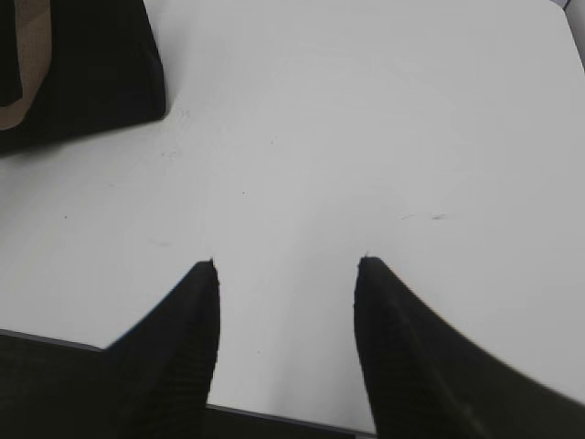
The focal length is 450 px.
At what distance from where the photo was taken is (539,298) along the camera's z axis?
356 mm

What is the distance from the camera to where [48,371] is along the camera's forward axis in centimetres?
32.0

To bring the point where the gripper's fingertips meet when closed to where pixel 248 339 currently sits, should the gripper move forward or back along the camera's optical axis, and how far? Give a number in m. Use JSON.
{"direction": "forward", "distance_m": 0.212}

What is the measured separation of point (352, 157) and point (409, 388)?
1.183 ft

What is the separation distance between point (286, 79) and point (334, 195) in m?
0.158

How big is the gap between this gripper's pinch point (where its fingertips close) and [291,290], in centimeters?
23.7

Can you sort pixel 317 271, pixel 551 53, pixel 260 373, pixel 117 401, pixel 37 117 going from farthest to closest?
pixel 551 53
pixel 37 117
pixel 317 271
pixel 260 373
pixel 117 401

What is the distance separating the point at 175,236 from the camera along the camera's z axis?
37.8 cm

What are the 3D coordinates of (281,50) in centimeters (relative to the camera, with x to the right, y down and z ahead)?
(-1.4, -17.4, 51.3)

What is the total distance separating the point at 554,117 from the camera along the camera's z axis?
466 mm

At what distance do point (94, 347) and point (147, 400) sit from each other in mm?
303

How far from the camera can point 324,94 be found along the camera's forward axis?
0.476m

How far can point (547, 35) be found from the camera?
0.541 metres

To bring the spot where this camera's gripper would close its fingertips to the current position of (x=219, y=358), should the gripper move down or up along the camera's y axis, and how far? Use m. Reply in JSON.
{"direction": "down", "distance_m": 0.087}

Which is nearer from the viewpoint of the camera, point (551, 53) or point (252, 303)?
point (252, 303)

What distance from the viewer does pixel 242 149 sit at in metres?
0.432

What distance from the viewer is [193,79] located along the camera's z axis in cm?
48.4

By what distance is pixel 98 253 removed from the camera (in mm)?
368

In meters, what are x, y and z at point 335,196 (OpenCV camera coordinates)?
(0.037, -0.006, 0.405)

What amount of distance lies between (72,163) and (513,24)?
0.521m

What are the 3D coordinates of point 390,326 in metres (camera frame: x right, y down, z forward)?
(0.019, 0.025, 0.090)

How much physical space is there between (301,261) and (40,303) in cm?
20.2

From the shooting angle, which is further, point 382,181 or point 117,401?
point 382,181

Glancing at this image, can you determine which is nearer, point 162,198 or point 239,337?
point 239,337

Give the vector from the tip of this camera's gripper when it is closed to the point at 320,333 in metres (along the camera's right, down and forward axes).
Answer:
(0.020, 0.072, 0.215)

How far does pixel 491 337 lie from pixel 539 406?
1.013 ft

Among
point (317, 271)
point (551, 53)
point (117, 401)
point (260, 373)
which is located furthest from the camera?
point (551, 53)
